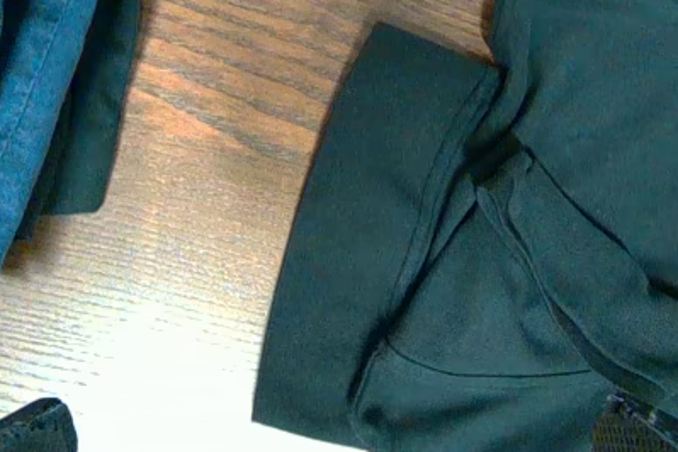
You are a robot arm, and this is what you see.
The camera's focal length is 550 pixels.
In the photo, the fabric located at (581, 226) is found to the right of the gripper.
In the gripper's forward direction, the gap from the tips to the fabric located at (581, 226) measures 20.1cm.
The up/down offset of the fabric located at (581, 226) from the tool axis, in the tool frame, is 5.9cm down.
